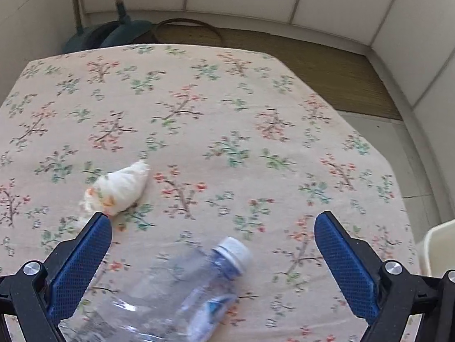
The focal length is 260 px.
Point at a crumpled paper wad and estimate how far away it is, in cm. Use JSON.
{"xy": [118, 189], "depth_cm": 22.5}
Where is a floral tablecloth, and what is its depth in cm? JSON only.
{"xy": [198, 123], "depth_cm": 30.6}
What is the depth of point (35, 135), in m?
0.273
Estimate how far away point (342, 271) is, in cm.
7.7
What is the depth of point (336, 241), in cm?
8.5
